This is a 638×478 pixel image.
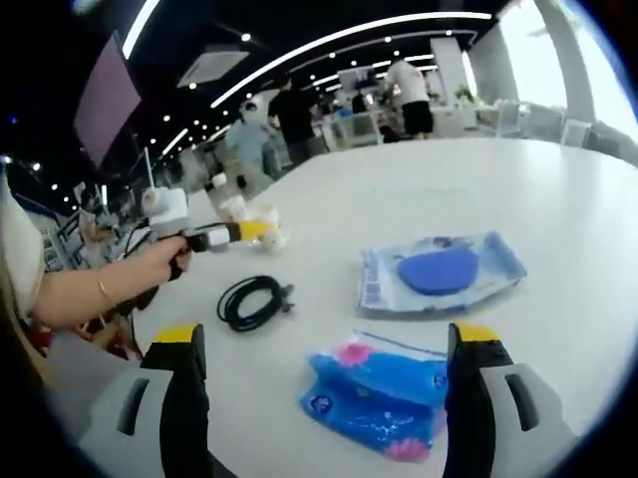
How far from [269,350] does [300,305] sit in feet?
0.25

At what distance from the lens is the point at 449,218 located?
1.074ft

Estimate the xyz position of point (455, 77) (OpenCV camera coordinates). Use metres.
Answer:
(3.200, -3.849, 3.281)

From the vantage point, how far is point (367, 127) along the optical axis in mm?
2311

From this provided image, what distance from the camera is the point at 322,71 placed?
14.684 ft

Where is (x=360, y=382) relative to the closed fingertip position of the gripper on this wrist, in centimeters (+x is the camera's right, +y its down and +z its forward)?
(1.7, 5.6, 0.2)

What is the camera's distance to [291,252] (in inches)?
15.60

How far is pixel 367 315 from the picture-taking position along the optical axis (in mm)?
231

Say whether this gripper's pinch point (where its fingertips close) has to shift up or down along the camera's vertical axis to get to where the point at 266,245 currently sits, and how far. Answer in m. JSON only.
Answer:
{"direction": "up", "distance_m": 0.035}

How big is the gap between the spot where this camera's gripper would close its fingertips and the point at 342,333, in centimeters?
10.9

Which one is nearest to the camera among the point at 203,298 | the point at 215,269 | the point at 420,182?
the point at 203,298

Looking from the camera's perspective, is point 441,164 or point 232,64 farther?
point 232,64

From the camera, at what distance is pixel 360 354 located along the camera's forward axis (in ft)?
0.60

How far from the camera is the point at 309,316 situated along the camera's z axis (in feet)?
0.84

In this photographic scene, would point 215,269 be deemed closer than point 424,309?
No

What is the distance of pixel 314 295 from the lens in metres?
0.28

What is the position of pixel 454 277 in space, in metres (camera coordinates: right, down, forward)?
(0.155, 0.050, 0.213)

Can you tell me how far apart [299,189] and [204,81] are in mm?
3514

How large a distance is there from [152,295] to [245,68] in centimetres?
453.3

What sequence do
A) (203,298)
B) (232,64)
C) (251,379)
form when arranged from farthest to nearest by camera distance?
(232,64) > (203,298) > (251,379)

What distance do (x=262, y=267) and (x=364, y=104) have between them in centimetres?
261.2

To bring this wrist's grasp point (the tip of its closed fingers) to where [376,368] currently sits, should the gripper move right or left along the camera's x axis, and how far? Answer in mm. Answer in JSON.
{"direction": "right", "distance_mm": 37}

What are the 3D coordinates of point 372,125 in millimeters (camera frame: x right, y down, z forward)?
(587, -1312, 2249)

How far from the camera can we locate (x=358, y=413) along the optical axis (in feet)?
0.42

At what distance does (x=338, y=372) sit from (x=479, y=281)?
0.19 meters

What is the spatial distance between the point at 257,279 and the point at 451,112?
10.069 feet

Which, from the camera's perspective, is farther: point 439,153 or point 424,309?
point 439,153
